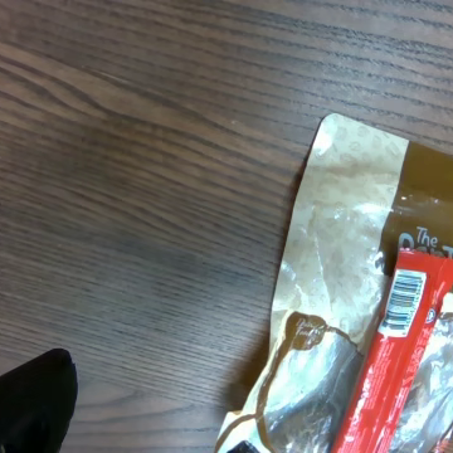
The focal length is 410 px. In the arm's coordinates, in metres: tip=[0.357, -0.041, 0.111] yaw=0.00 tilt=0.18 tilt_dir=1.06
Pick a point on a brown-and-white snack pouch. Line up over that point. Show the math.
Brown-and-white snack pouch: at (390, 195)
Going straight down, the gripper lands at: (263, 224)
Error right in the picture ≈ 0.062 m
Error up in the picture ≈ 0.017 m
Picture right, in the arm's axes = (cos(yaw), sin(yaw)) = (cos(0.00), sin(0.00)) = (1.000, 0.000)
Picture up, in the arm's axes = (-sin(yaw), cos(yaw)) = (0.000, 1.000)
Move = error right × picture right + error up × picture up = 0.062 × (1.000, 0.000) + 0.017 × (0.000, 1.000) = (0.062, 0.017) m
New position = tip + move = (0.357, -0.041) + (0.062, 0.017) = (0.419, -0.024) m
Distance to move = √(0.062² + 0.017²) = 0.064 m
Lined up to begin with (within 0.02 m)? 0.064 ≥ 0.02, so no
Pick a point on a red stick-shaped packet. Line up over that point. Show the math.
Red stick-shaped packet: at (427, 272)
Going straight down, the gripper lands at: (263, 224)
Error right in the picture ≈ 0.075 m
Error up in the picture ≈ -0.015 m
Picture right, in the arm's axes = (cos(yaw), sin(yaw)) = (cos(0.00), sin(0.00)) = (1.000, 0.000)
Picture up, in the arm's axes = (-sin(yaw), cos(yaw)) = (0.000, 1.000)
Move = error right × picture right + error up × picture up = 0.075 × (1.000, 0.000) + (-0.015) × (0.000, 1.000) = (0.075, -0.015) m
New position = tip + move = (0.357, -0.041) + (0.075, -0.015) = (0.432, -0.056) m
Distance to move = √(0.075² + (-0.015)²) = 0.076 m
Lined up to begin with (within 0.02 m)? 0.076 ≥ 0.02, so no
